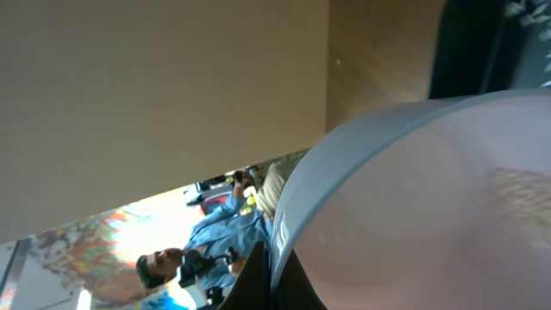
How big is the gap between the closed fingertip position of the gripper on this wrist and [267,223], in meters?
1.653

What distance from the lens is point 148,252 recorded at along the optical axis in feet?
9.909

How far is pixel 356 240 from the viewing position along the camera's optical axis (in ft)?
0.447

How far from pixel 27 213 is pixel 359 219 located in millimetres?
474

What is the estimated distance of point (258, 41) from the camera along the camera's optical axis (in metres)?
0.385

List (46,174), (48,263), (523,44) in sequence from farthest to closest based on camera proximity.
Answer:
(48,263) → (46,174) → (523,44)

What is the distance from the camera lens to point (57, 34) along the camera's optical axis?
302mm

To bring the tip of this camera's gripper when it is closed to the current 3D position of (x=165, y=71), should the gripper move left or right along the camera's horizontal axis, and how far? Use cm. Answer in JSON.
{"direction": "left", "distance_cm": 14.4}

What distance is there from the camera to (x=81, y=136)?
1.197 ft

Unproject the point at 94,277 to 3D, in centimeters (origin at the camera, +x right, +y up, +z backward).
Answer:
(-195.9, -131.1, -297.0)

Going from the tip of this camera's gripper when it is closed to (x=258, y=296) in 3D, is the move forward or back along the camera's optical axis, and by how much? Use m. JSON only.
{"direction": "back", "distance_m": 0.036}

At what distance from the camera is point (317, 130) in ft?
1.678

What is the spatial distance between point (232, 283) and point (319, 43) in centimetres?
119.8

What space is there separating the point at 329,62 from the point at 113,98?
1.011 feet

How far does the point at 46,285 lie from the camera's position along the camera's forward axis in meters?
2.750

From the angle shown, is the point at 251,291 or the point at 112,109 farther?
the point at 112,109

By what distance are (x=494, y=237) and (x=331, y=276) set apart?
3.09 inches

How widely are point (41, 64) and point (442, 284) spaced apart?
0.422 meters

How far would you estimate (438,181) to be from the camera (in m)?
0.127

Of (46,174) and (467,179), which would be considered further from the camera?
(46,174)

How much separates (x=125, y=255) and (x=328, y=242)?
11.207 ft

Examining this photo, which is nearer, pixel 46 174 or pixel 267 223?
pixel 46 174

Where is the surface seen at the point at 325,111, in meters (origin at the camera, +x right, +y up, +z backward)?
(0.085, 0.078, -0.494)

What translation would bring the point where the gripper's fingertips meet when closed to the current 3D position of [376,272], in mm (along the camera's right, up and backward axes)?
(52, -26, -47)

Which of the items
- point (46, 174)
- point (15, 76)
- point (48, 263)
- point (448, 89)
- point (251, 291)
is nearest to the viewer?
point (251, 291)

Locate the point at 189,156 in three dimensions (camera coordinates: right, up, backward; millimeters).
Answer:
(-137, -1, -440)

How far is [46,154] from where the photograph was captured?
35.9cm
